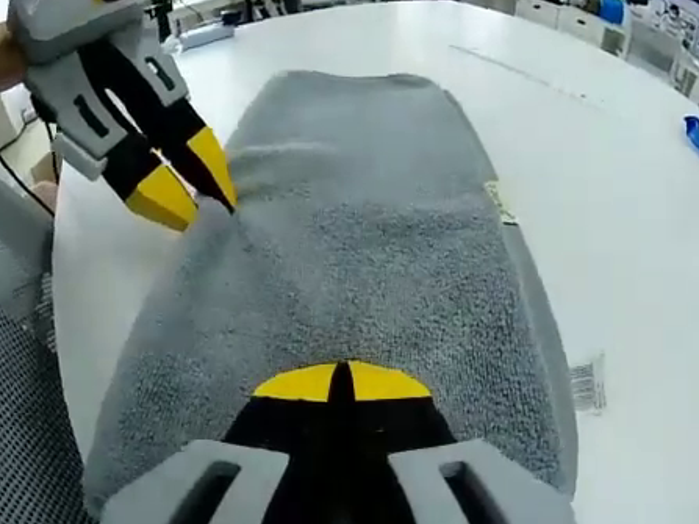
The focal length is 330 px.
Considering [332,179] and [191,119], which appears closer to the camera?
[191,119]

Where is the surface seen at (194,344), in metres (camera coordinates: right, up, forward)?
(-0.066, -0.038, 0.129)

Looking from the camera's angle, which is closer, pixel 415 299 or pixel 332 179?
pixel 415 299

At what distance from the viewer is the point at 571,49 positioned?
0.51 meters

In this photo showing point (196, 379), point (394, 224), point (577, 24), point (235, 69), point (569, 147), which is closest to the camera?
point (196, 379)

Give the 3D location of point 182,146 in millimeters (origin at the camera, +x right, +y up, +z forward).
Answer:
(-91, 61, 155)

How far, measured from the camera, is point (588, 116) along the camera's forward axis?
11.23 inches

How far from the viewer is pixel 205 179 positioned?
16.9 cm

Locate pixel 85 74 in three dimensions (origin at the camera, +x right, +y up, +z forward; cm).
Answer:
(-13.0, 8.7, 10.3)

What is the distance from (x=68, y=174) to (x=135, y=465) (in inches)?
12.09

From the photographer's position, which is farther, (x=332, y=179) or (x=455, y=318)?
(x=332, y=179)

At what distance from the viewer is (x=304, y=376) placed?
10.0cm

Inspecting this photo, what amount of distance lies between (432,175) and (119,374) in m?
0.21

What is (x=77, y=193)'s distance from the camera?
221 millimetres

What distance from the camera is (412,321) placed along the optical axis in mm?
141

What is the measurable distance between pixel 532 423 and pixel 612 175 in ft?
0.76

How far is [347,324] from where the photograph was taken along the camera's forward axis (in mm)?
141

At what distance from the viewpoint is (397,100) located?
277 millimetres

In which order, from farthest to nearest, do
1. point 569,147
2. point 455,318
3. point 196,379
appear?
point 569,147, point 455,318, point 196,379

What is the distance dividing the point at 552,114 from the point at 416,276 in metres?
0.27

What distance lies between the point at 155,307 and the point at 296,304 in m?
0.07

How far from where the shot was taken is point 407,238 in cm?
17.1

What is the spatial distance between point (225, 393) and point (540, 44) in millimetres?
774
